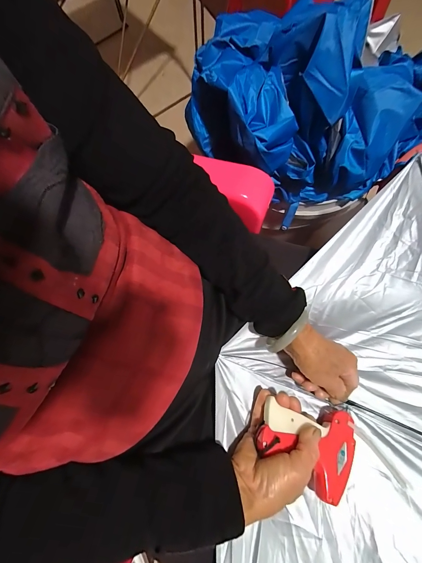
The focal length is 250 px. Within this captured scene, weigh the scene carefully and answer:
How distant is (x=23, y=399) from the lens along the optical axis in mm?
163

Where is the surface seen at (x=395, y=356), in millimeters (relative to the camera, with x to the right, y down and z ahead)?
(255, 104, 349)

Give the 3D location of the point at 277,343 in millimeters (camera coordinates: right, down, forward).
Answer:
(78, 73, 297)

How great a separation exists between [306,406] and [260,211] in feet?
0.900

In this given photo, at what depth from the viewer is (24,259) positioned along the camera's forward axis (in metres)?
0.148

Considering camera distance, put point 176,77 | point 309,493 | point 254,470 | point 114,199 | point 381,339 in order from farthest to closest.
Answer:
point 176,77
point 381,339
point 309,493
point 254,470
point 114,199

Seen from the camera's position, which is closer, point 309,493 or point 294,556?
point 294,556

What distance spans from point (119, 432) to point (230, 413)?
0.155m

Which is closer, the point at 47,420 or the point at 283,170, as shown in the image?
the point at 47,420

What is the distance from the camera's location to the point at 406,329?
347mm

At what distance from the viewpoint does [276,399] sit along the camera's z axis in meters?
0.319

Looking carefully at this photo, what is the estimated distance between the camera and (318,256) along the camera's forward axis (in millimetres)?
330

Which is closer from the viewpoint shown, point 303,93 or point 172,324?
point 172,324

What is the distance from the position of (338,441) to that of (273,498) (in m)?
0.112

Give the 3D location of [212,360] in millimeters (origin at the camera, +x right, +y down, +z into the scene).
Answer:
(2, 102, 327)

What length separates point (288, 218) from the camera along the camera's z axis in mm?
502

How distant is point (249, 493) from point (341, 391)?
0.167m

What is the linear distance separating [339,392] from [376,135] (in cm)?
37.7

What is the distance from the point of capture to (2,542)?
0.627ft

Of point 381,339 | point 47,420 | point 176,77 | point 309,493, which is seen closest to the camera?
point 47,420

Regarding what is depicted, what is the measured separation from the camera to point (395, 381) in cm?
34.5

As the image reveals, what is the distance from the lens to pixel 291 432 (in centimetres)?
30.3

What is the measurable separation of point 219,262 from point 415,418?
12.88 inches
